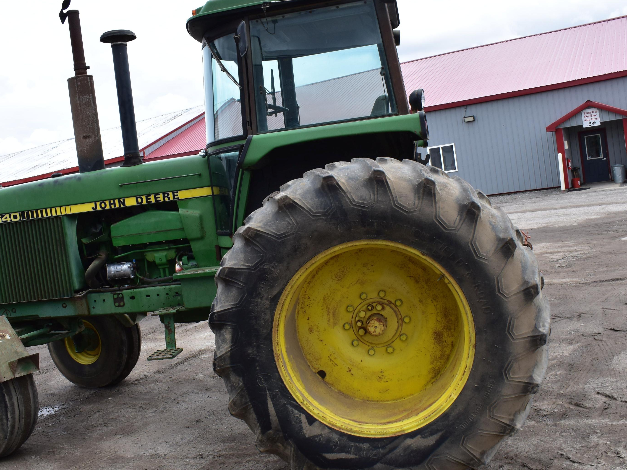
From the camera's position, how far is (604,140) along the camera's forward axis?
21.2m

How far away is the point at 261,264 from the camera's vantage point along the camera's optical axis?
2.63 metres

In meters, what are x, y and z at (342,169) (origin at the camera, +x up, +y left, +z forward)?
(0.29, -0.13, 2.69)

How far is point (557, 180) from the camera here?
21.1 m

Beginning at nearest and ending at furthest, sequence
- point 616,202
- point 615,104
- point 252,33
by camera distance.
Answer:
point 252,33
point 616,202
point 615,104

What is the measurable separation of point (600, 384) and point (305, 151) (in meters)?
2.29

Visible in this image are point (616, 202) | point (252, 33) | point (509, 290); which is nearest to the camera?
point (509, 290)

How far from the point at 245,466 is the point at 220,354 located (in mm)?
889

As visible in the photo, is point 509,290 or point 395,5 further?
point 395,5

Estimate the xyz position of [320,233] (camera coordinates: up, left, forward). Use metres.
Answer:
(0.01, -0.03, 2.63)

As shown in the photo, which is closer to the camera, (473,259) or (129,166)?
(473,259)

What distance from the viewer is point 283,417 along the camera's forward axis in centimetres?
265

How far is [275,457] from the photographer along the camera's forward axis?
331cm

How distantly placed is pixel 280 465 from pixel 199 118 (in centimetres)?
2499

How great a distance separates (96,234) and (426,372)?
2510mm

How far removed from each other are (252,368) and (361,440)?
555 millimetres

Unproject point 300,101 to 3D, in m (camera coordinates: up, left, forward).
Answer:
(0.75, 0.08, 3.49)

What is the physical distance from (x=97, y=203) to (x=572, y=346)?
356 centimetres

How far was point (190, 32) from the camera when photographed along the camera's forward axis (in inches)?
146

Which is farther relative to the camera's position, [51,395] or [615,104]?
[615,104]

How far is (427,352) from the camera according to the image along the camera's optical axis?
9.48 ft

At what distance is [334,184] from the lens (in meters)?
2.60

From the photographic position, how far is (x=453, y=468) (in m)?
2.58
